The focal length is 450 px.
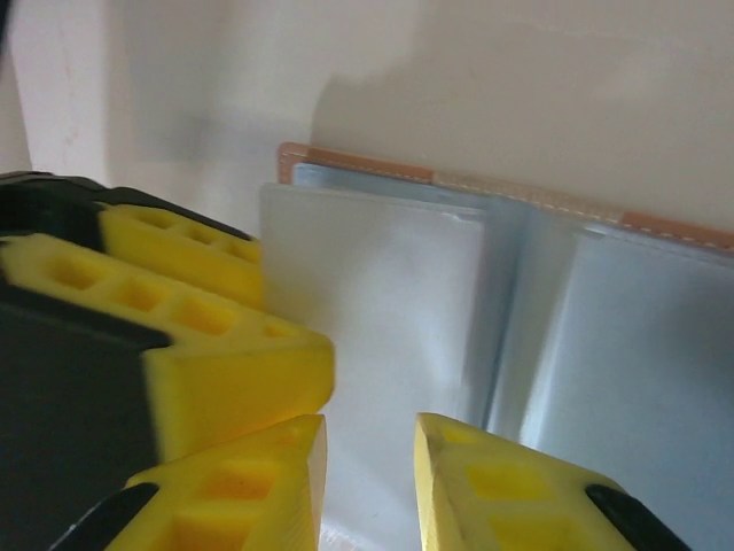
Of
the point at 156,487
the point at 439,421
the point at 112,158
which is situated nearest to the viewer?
the point at 156,487

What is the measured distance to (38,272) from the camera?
0.077 meters

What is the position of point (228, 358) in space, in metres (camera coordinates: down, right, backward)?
(0.014, -0.022, -0.074)

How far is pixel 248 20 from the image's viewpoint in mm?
150

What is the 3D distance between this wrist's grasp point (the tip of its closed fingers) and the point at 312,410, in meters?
0.013

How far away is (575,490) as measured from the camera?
0.202 feet

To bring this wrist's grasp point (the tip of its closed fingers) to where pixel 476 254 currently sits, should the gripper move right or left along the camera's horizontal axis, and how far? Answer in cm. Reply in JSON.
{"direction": "right", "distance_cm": 2.1}

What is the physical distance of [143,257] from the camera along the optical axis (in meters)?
0.111

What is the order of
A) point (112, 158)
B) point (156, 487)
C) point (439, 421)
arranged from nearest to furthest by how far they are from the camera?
point (156, 487)
point (439, 421)
point (112, 158)

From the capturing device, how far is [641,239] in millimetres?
78

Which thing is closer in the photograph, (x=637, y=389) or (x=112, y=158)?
(x=637, y=389)

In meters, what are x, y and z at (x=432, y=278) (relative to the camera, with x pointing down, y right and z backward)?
(0.001, 0.014, -0.095)

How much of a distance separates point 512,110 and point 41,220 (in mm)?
112

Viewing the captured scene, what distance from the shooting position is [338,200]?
0.300ft

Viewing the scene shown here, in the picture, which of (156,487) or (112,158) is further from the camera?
(112,158)

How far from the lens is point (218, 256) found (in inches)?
4.43

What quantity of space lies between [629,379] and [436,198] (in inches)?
2.06

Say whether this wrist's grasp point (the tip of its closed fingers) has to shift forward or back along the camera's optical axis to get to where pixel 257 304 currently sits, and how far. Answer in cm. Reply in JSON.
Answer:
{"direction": "forward", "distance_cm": 2.1}

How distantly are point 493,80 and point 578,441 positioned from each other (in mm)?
75

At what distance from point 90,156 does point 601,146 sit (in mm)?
349

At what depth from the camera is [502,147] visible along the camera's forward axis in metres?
0.094

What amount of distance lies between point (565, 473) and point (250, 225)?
14.0 cm

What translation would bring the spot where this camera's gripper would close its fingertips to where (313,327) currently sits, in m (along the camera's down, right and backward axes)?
(-0.021, -0.014, -0.013)

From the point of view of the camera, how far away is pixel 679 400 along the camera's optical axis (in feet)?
0.247

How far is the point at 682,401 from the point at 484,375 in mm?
36

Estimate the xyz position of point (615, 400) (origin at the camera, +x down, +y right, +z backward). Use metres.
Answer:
(0.023, 0.046, -0.083)
